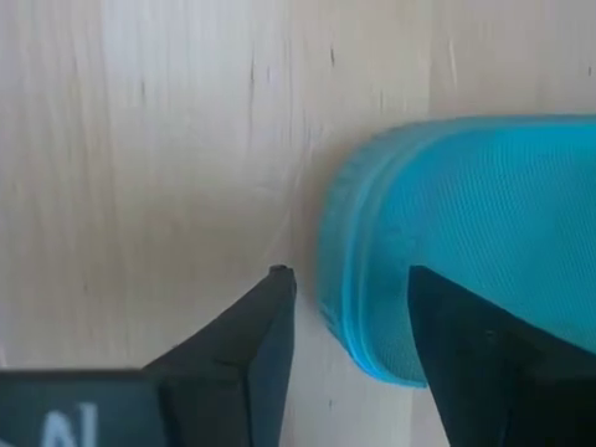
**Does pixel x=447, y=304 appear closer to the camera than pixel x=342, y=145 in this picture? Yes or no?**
yes

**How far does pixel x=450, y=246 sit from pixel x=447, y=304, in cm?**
4.3 cm

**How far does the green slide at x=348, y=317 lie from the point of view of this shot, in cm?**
11.1 cm

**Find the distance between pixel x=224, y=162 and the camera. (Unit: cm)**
10.8 cm

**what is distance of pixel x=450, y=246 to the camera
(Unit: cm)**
12.0 cm

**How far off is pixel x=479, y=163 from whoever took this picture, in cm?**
11.7 cm

